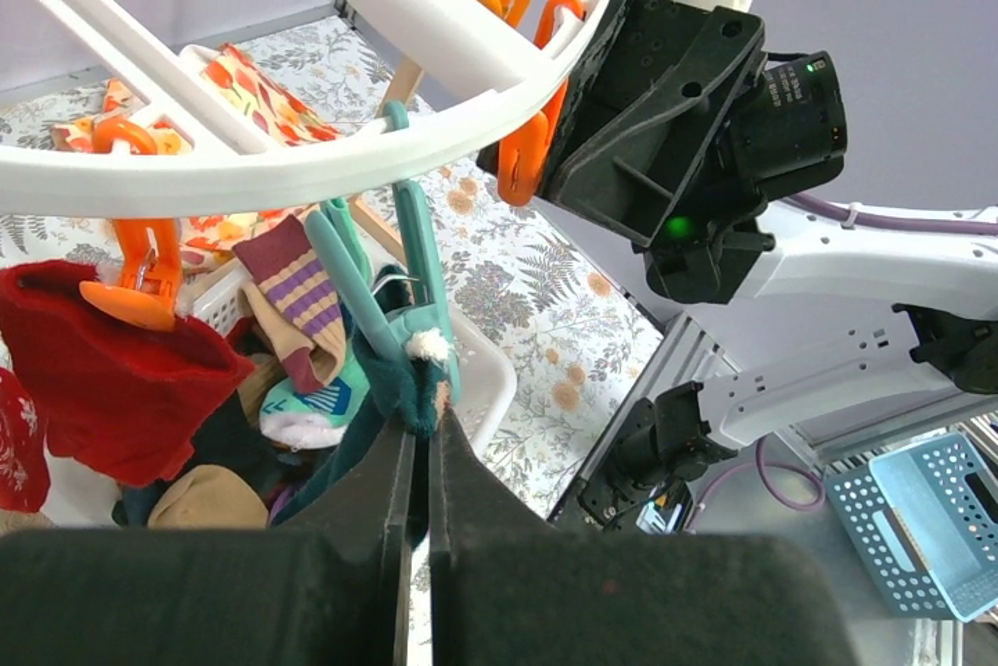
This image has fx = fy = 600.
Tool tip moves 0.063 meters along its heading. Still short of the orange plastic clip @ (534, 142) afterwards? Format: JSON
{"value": true}
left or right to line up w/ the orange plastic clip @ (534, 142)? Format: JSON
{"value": "right"}
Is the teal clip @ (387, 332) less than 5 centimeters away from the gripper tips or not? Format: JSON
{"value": true}
